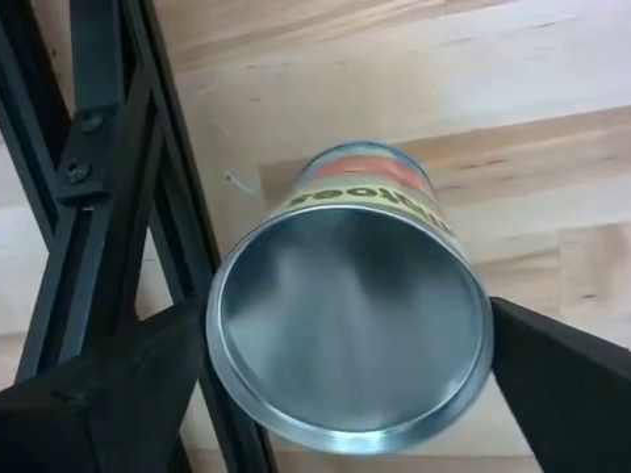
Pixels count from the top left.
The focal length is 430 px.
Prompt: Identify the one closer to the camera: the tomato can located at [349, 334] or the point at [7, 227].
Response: The tomato can located at [349, 334].

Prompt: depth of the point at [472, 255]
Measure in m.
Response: About 0.207 m.

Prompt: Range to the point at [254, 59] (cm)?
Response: About 18.4 cm.

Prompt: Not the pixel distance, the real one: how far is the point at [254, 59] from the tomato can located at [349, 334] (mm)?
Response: About 130 mm.

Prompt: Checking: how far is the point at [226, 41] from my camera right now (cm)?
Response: About 18.3 cm.

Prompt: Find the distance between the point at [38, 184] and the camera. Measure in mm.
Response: About 188 mm.

